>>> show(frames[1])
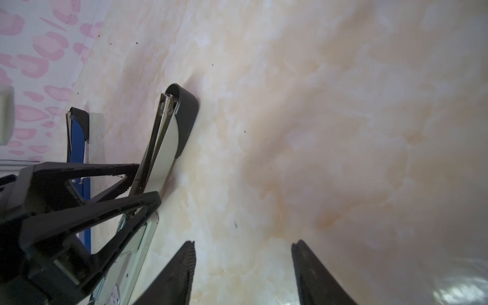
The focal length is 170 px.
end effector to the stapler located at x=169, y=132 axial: 9.2 centimeters
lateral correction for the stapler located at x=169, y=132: left
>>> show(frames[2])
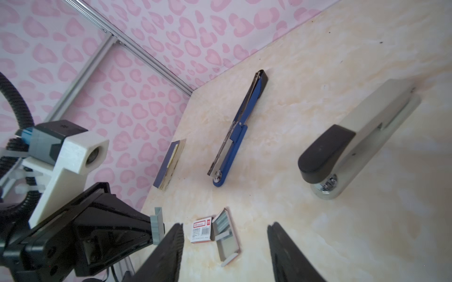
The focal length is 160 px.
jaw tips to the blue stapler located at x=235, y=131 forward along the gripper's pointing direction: 27.9 centimeters
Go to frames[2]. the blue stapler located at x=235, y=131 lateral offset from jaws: right: 2.9 centimeters
